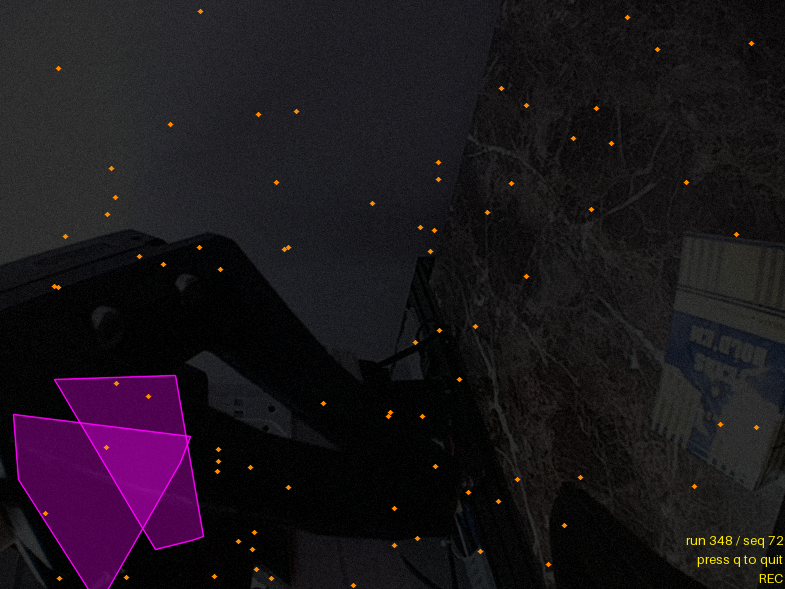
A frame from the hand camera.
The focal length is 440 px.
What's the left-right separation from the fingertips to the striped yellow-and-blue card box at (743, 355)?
right 5.0 in

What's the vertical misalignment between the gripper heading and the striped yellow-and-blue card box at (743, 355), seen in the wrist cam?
up 0.4 in

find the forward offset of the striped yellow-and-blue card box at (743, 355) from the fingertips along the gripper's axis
~1.8 in

